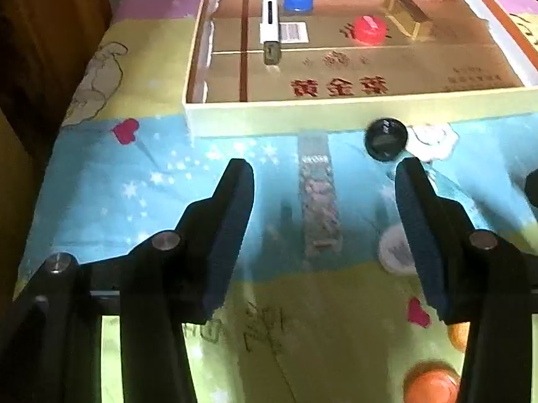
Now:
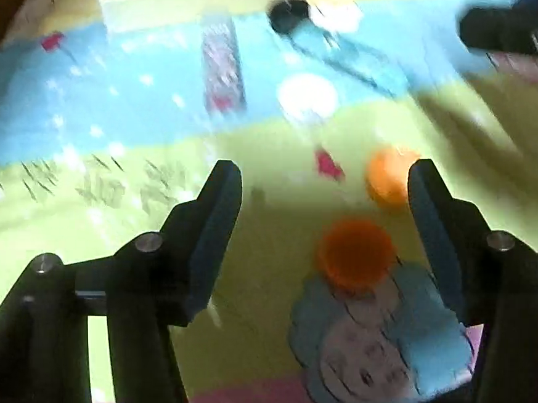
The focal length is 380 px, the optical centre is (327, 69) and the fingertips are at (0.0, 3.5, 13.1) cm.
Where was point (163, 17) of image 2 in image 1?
[253, 127]
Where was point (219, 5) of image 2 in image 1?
[315, 123]
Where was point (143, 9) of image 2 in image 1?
[232, 118]
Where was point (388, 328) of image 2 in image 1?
out of view
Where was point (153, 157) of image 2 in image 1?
[252, 296]
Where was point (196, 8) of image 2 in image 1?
[291, 123]
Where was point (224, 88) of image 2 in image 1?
[323, 232]
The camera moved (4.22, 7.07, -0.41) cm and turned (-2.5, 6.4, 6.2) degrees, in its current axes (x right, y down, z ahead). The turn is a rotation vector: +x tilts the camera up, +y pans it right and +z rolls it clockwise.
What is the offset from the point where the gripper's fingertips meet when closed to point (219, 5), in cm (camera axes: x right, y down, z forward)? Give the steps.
Same point in image 1: (315, 123)
Lens distortion: small
Corrected for the turn = (315, 123) rotated by (2.5, -6.4, -6.2) degrees = (277, 110)
Disparity in y = 110 − 5 = 105 px
Pixels from centre = 110 − 69 = 41 px
Depth = (focal length × move down − pixels from centre × move ahead) ÷ disparity = (380 × 7.07 − 41 × (-0.41)) ÷ 105 = (2686.6 − (-16.81)) ÷ 105 = 2703.41 ÷ 105 = 25.7 cm
Right of the camera ≈ -7.6 cm
Down from the camera ≈ -4.6 cm
Offset = (right, down, depth) − fingertips = (-7.6, -4.6, 25.7) − (0.0, 3.5, 13.1) = (-7.6, -8.1, 12.6) cm
Between the fingers? no
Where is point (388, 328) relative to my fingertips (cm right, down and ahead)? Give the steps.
Same point in image 1: out of view, so can't triangulate
Depth ≈ 12.5 cm
Right of the camera ≈ 2.4 cm
Down from the camera ≈ 10.4 cm
Offset = (right, down, depth) − fingertips = (2.4, 10.4, 12.5) − (0.0, 3.5, 13.1) = (2.4, 6.9, -0.6) cm
Between the fingers? no
